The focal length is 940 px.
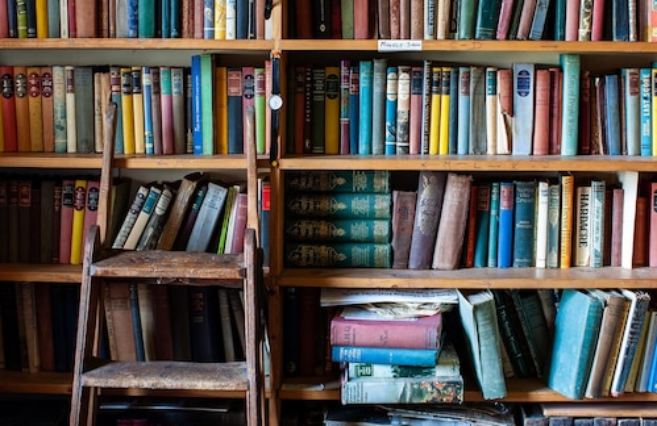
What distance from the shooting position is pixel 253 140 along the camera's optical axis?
244 cm

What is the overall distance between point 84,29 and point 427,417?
1.43 metres

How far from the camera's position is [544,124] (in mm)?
2625

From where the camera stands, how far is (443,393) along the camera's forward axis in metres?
2.49

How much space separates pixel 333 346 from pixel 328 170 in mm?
491

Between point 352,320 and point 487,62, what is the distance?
2.87ft

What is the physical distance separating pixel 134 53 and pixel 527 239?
1.28 meters

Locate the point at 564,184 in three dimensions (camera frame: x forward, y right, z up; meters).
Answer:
(2.62, 0.66, 0.08)

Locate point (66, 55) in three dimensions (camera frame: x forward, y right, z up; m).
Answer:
(2.83, -0.79, 0.47)

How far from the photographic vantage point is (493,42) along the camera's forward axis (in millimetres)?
2474

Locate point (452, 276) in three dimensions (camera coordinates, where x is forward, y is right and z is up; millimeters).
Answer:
(2560, 339, -175)

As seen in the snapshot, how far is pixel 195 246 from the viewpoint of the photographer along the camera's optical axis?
2644 mm

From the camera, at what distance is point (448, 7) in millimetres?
2555

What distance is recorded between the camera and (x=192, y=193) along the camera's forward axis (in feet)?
8.70

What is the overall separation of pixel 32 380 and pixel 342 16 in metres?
1.35

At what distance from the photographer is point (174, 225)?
2633 millimetres

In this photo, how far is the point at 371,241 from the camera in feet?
8.72

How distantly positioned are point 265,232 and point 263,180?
5.6 inches
